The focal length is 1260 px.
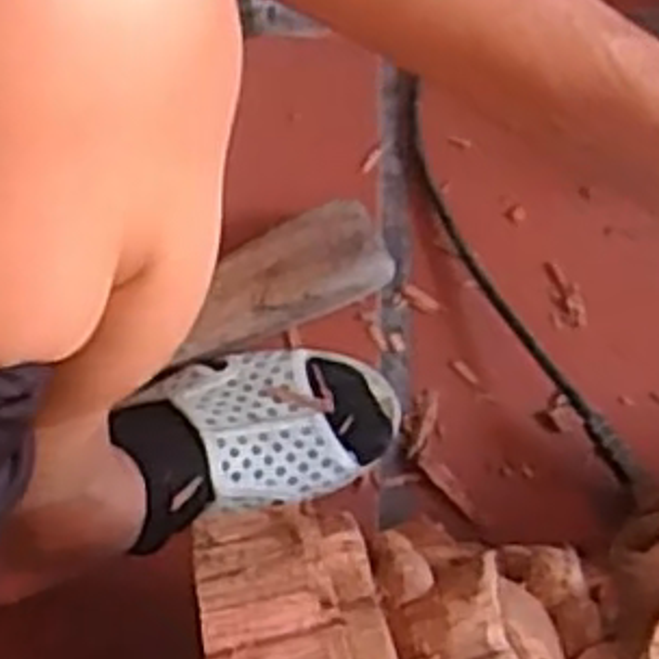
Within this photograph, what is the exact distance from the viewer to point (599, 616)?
470 millimetres

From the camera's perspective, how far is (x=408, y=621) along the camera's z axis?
1.501ft

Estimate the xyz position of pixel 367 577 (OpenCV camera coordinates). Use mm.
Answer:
(14, 94, 472)

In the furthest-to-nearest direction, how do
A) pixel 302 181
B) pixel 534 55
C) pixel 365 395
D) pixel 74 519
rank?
pixel 302 181
pixel 365 395
pixel 74 519
pixel 534 55

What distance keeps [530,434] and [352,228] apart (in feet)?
0.487

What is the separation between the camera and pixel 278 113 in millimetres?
768

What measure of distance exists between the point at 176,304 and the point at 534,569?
0.210m

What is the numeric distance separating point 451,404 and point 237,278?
136mm

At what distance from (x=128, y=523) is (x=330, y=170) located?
255 millimetres

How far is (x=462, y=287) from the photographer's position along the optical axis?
0.716 meters

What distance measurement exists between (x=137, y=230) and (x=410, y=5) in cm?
12.4

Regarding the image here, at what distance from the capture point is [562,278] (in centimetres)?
71.7

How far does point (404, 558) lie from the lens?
1.554 feet

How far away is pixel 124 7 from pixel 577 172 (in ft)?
1.680

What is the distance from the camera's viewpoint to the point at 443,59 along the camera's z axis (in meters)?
0.389

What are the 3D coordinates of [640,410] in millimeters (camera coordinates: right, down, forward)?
(171, 45, 685)

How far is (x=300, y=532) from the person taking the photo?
18.91 inches

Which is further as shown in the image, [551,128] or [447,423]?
[447,423]

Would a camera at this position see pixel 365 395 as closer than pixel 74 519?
No

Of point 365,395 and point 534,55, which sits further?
point 365,395

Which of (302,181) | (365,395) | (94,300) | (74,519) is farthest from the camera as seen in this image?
(302,181)

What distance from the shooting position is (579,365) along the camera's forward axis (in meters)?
0.700

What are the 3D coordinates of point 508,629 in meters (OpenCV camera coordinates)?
(0.065, 0.109, 0.450)
